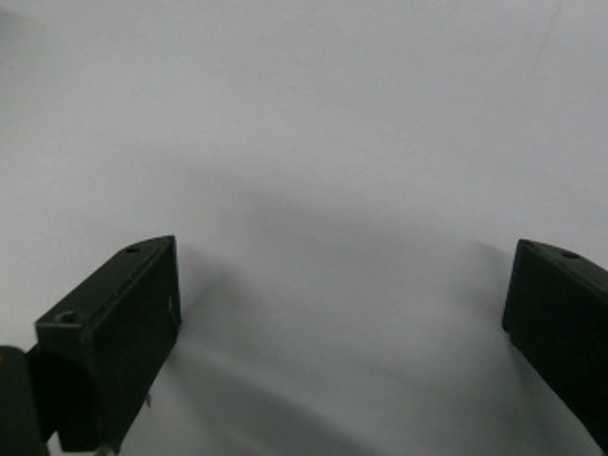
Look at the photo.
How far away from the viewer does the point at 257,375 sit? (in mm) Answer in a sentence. The distance from the camera to the point at 257,375 comes out to 105 millimeters.
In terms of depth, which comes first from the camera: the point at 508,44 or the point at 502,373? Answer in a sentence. Of the point at 508,44 and the point at 502,373, the shallower in depth is the point at 502,373.
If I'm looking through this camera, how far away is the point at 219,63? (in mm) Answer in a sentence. The point at 219,63 sits 147 millimeters from the camera.
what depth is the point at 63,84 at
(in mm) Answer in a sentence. The distance from the camera to the point at 63,84 comes out to 143 millimeters.
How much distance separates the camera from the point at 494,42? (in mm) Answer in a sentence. The point at 494,42 lies at roughly 151 millimeters from the camera.
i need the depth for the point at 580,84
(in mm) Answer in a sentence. Seen from the camera, the point at 580,84 lies at a depth of 141 millimeters.
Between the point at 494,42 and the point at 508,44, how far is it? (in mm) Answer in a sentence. The estimated distance from the point at 494,42 to the point at 508,44 is 5 millimeters.
